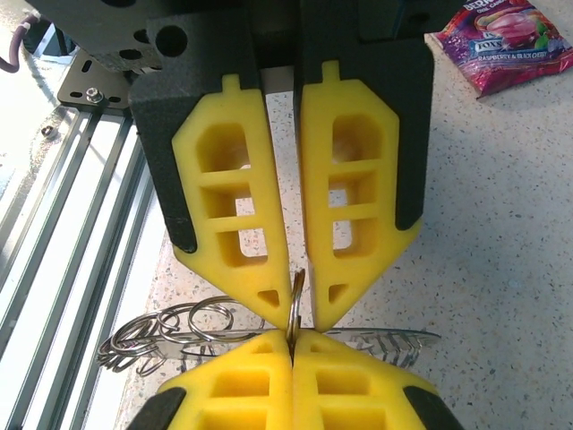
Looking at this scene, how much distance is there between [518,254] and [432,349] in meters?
0.114

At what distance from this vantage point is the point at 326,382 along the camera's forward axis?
73mm

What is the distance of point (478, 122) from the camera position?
345mm

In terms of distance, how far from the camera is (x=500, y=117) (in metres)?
0.350

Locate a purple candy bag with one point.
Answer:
[506, 40]

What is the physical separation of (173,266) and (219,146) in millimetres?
207

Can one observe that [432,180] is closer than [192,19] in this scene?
No

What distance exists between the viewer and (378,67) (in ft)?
0.227

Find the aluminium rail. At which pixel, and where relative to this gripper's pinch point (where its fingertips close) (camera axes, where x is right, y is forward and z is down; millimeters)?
[71,224], offset (-172, 181, -30)

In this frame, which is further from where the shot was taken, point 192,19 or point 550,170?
point 550,170

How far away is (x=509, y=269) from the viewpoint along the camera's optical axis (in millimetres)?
283

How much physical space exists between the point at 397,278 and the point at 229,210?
0.219 m

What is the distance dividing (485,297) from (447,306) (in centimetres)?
3.4

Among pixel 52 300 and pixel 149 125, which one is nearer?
pixel 149 125

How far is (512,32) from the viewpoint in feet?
1.164

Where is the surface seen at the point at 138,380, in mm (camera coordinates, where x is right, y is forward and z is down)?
(-100, 232, 108)

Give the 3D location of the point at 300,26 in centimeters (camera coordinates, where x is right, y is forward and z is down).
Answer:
(0.2, 6.8, -3.8)

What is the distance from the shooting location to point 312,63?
0.069 meters

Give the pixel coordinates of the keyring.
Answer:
(295,293)

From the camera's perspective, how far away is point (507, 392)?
245 millimetres
